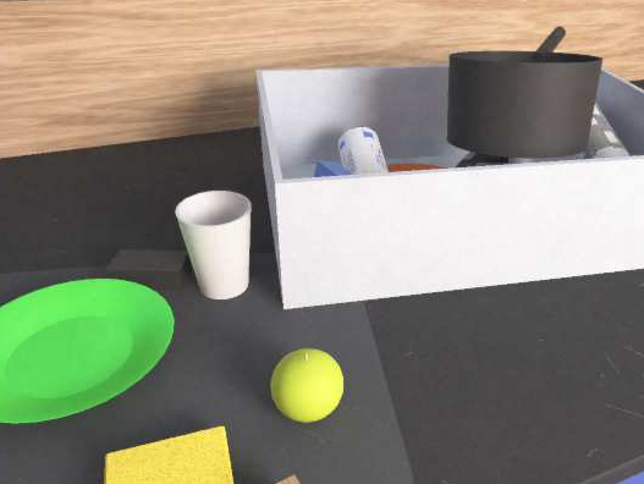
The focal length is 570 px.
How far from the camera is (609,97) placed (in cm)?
94.4

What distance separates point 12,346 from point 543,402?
56.5 cm

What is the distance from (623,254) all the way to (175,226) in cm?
63.4

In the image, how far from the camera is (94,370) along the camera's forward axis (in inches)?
24.32

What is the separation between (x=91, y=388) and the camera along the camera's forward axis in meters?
0.598

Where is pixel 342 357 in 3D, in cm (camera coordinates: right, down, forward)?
(2.3, 12.7, 62.8)

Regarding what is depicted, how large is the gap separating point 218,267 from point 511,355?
1.155 ft

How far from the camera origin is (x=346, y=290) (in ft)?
2.289

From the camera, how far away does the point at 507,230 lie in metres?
0.683

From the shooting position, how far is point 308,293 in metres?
0.692

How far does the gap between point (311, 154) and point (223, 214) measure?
1.097 feet

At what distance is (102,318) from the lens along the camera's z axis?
2.256ft

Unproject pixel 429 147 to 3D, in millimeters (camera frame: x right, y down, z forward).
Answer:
(199, -175, 1045)

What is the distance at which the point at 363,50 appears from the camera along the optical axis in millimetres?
1175

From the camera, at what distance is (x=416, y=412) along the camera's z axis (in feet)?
1.840

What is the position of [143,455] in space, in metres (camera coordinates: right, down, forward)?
(-0.151, 0.182, 0.504)
